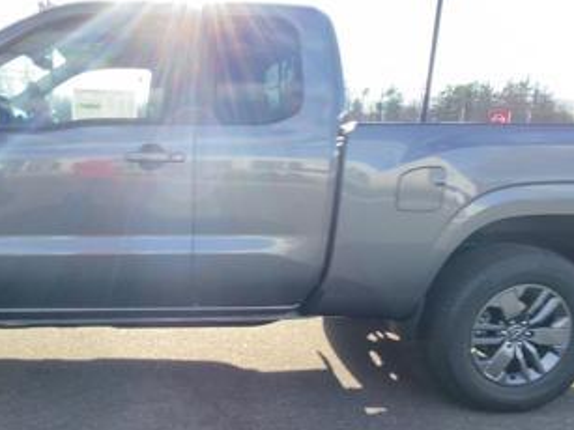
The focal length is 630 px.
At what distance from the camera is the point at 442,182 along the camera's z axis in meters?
3.34

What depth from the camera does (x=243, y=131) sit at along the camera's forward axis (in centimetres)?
317

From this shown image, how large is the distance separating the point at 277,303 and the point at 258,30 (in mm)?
1432

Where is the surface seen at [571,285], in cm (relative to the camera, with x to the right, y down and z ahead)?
(145, 38, 359)

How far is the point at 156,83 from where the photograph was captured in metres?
3.20

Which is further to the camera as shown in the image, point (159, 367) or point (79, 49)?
point (159, 367)

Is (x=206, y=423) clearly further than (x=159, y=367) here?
No

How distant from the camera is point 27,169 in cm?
288

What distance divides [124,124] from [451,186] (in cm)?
166

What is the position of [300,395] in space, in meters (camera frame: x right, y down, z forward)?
(0.07, 1.02, 3.57)

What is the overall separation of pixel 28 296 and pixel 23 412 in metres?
0.62

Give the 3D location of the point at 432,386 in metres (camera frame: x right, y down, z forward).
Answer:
(0.85, 1.03, 3.90)

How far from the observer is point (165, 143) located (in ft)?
10.0

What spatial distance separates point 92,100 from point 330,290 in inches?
62.3

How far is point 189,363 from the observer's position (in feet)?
12.9

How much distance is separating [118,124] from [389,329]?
2042 mm

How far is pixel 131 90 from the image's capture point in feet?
10.5

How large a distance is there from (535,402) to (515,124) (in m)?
1.49

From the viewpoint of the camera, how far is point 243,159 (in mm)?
3131

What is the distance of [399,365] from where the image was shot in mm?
4204
